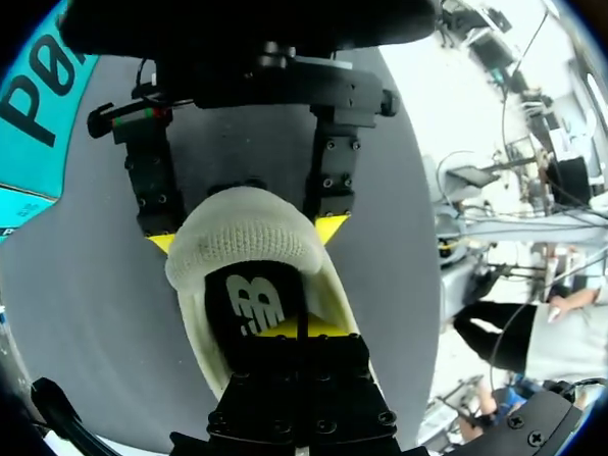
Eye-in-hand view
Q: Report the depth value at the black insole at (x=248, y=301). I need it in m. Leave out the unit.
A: 0.118
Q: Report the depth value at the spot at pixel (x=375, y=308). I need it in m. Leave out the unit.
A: 0.182
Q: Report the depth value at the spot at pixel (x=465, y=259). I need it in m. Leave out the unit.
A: 0.872
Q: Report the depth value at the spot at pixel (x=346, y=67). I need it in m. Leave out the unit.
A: 0.068
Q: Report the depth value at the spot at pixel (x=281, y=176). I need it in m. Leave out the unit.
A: 0.166
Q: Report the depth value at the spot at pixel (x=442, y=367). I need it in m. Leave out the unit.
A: 1.184
